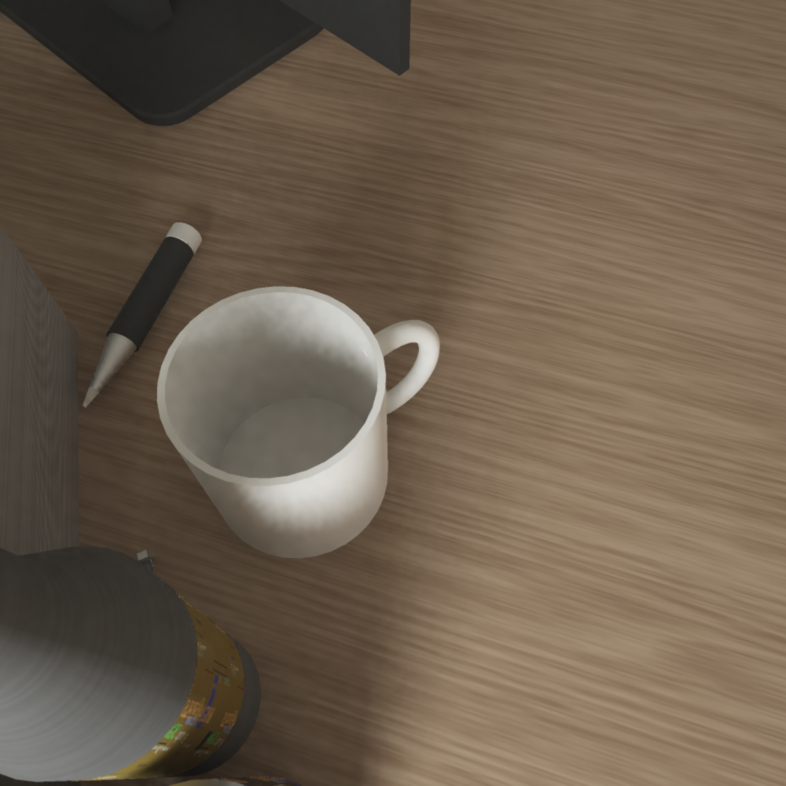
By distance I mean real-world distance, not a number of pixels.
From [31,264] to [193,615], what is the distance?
29.5 cm

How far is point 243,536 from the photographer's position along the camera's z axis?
13.17 inches

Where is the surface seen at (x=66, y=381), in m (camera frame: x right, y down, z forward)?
(-0.171, -0.006, 0.371)

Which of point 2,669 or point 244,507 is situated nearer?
point 2,669

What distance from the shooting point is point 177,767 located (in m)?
0.24

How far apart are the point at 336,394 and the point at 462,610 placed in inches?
4.88

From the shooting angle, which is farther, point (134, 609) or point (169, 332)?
point (169, 332)

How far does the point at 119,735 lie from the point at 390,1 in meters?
0.34

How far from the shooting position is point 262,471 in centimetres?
35.9

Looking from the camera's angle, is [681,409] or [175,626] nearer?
[175,626]

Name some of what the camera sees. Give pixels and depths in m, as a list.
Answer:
- marker (145, 303): 0.392 m

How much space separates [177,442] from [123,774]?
0.357 ft

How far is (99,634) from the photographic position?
0.17m

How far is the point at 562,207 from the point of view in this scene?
447mm

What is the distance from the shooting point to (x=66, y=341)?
383 millimetres

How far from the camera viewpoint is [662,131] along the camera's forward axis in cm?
47.9

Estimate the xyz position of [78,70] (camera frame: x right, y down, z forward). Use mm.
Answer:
(-222, -228, 500)

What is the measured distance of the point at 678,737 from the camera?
0.31 m
